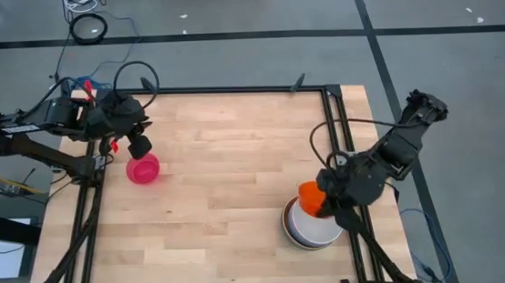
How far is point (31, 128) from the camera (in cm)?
62.1
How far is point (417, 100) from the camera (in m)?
0.72
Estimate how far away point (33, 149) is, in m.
0.78
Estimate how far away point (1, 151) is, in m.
0.69
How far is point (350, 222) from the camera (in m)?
0.61
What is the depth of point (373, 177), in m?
0.56
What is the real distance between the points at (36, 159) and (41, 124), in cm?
28.6
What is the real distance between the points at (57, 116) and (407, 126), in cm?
72.9
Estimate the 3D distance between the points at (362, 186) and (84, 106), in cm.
58.8
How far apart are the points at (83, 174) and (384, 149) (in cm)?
81.6
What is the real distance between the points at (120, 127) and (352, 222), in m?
0.53
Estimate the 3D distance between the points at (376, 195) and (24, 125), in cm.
72.6
